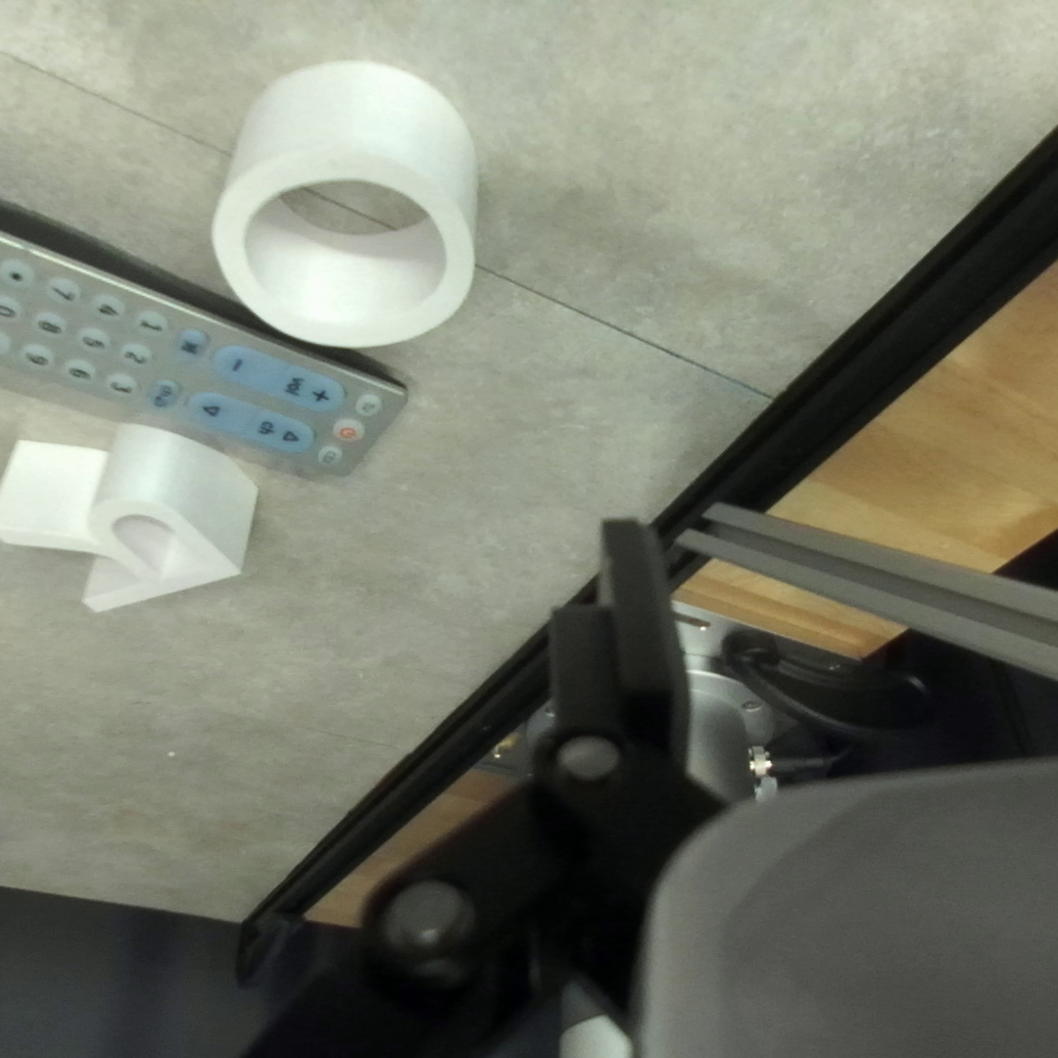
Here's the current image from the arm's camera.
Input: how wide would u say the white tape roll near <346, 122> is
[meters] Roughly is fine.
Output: approximately 0.06 meters
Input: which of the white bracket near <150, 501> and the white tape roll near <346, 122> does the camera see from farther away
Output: the white bracket
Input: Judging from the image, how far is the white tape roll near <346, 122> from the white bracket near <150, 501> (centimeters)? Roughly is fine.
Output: approximately 15 centimeters
